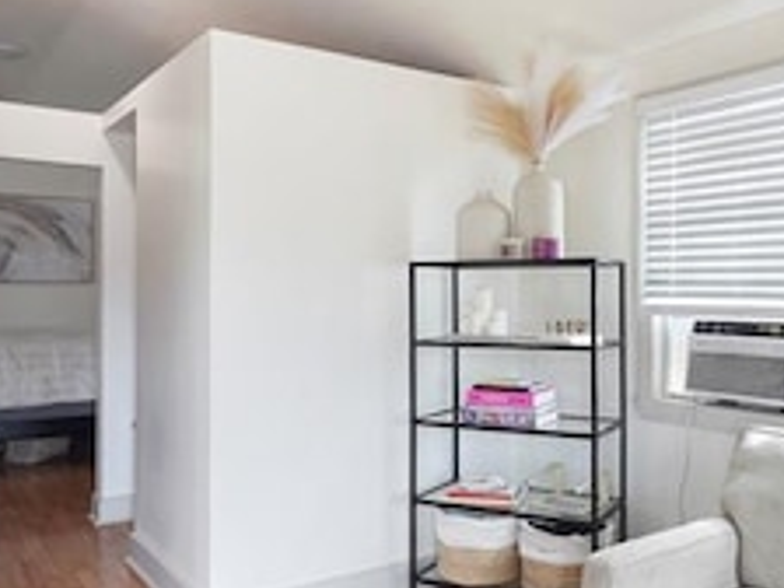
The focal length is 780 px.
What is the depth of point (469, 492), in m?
3.096
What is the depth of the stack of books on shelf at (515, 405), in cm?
306.1
